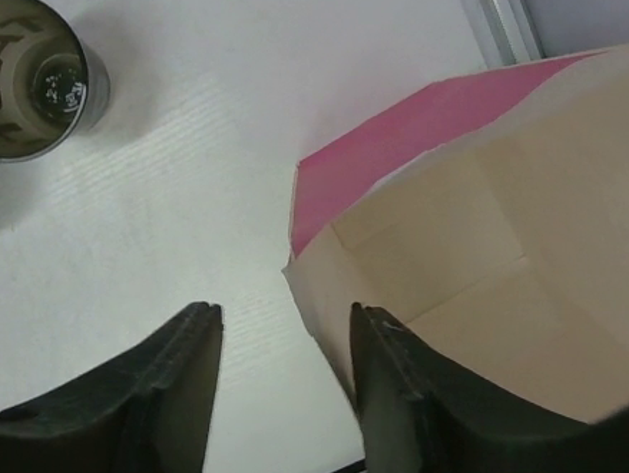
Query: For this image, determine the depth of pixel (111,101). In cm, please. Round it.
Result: It's about 37 cm away.
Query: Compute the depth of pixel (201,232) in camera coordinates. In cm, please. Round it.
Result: I'd estimate 40 cm.
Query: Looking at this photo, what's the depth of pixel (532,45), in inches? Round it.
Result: It's 16 in away.
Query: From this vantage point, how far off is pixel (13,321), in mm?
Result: Somewhere near 402 mm.
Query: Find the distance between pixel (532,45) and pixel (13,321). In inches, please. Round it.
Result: Close to 17 in.
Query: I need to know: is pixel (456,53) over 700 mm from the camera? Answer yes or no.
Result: no
